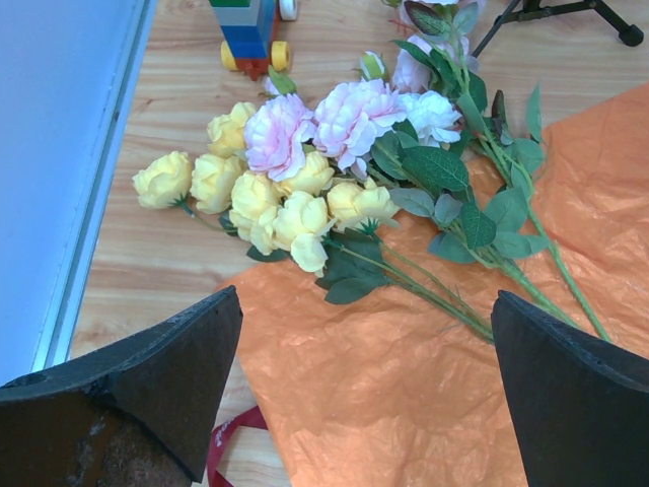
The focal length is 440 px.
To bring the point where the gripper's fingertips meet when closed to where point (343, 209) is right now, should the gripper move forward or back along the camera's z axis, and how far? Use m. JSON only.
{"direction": "forward", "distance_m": 0.170}

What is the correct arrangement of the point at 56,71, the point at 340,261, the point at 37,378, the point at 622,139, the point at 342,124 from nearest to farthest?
the point at 37,378, the point at 342,124, the point at 340,261, the point at 622,139, the point at 56,71

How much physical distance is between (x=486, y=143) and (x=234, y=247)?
0.234 metres

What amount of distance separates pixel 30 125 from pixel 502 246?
414mm

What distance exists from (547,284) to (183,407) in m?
0.317

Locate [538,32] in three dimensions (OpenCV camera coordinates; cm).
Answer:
(21.7, -21.3, 42.2)

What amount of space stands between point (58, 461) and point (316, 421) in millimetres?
282

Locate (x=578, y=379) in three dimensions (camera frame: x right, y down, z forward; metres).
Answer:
(0.052, 0.028, 0.084)

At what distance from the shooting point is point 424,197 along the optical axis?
0.321 meters

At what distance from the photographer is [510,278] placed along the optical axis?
13.51 inches

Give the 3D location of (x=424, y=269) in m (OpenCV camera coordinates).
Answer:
(0.083, 0.021, 0.355)

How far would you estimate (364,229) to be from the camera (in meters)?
0.328

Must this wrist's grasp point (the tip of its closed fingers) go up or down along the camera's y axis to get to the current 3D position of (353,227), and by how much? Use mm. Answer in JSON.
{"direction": "up", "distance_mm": 31}

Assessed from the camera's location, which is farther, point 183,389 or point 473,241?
point 473,241

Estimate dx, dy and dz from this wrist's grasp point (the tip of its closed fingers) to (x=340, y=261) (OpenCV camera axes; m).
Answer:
(-0.001, -0.005, 0.193)

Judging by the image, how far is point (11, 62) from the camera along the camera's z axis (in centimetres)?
39.1

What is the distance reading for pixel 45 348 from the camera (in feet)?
1.388

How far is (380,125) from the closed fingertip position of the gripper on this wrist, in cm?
19.1

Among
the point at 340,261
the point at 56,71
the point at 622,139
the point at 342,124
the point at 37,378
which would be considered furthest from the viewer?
the point at 56,71

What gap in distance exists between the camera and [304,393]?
13.23 inches

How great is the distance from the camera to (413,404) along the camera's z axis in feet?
1.068

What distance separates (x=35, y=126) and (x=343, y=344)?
337 millimetres

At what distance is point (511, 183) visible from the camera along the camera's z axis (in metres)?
0.347

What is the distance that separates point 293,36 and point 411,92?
0.507 ft

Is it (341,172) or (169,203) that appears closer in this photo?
(341,172)

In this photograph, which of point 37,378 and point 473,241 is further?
point 473,241

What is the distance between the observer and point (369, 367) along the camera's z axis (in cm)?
33.9
